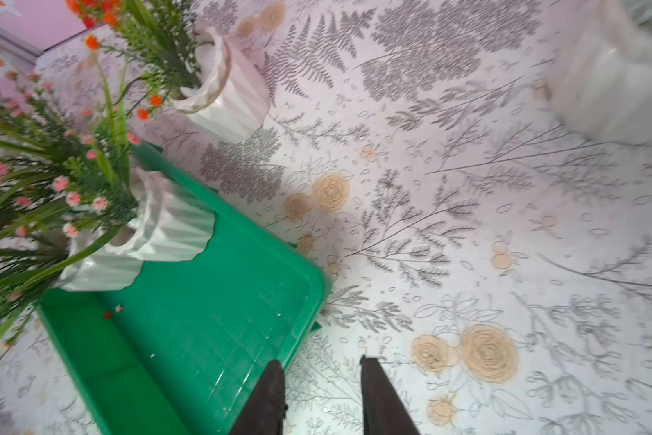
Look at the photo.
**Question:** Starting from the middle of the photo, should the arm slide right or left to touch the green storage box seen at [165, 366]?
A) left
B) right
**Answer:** A

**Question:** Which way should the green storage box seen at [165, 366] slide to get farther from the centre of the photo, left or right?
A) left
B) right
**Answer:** A

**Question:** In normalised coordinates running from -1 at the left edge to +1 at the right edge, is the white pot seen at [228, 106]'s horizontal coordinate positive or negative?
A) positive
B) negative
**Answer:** B

